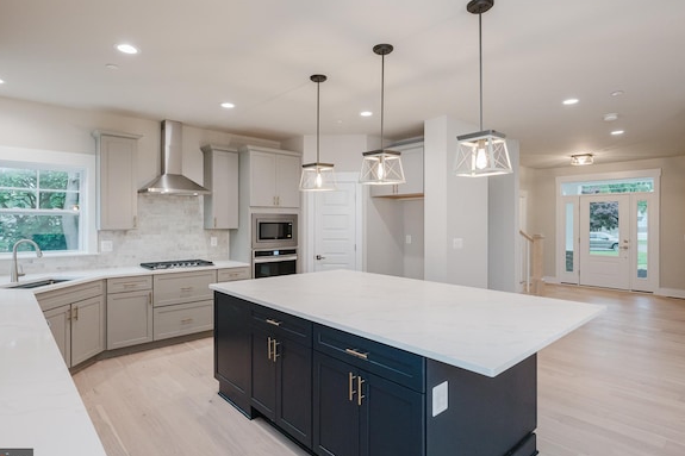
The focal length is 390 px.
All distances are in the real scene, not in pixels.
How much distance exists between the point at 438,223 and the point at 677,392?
2.43 metres

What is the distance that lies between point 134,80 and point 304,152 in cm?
242

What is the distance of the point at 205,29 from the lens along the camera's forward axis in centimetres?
241

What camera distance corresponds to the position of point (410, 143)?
16.2ft

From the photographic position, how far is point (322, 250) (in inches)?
208

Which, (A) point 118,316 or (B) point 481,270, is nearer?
(A) point 118,316

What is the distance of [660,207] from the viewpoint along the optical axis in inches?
290

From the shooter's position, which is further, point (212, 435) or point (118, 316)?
point (118, 316)

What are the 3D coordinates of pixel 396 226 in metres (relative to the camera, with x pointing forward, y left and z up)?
(5.66, -0.76, 0.02)

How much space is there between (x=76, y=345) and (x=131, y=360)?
22.2 inches

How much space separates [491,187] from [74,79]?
5.22 m

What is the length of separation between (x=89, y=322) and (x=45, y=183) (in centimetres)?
159

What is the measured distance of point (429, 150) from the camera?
4.54 m

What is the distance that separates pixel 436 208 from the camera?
4456mm

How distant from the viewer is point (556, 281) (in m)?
8.65

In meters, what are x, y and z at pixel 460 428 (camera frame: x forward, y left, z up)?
(1.84, -0.54, -0.92)

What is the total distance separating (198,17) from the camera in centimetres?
227

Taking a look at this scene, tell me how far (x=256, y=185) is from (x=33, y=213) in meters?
2.33

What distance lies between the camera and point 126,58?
9.27ft

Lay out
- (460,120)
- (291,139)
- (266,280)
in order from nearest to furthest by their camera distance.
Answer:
(266,280) → (460,120) → (291,139)

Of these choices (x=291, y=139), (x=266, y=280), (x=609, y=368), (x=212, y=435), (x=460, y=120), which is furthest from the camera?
(x=291, y=139)

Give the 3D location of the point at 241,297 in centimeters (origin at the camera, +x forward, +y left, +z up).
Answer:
(269, 70, -47)

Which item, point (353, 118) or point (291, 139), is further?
point (291, 139)
